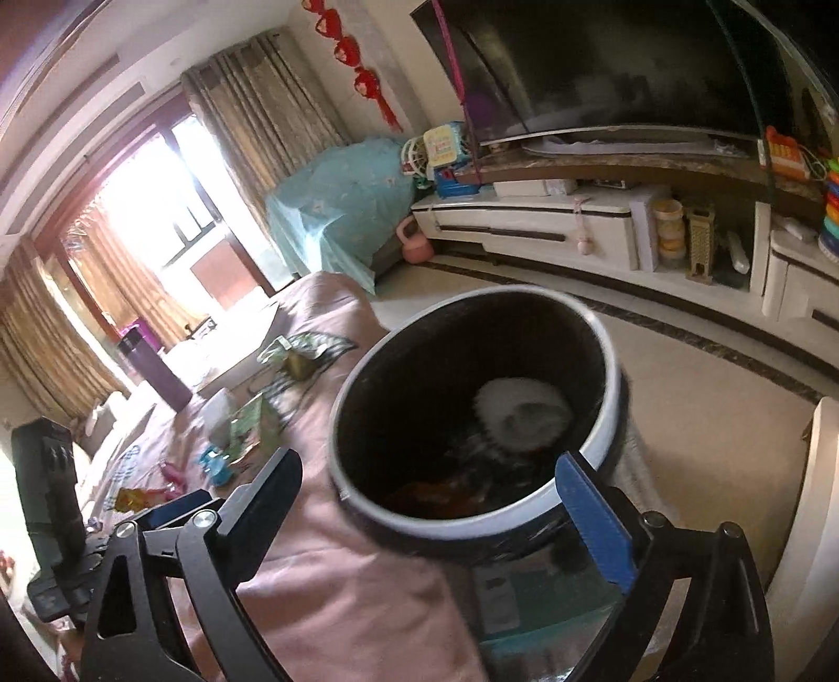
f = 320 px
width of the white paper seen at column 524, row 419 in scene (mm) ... 72
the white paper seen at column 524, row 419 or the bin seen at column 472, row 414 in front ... white paper
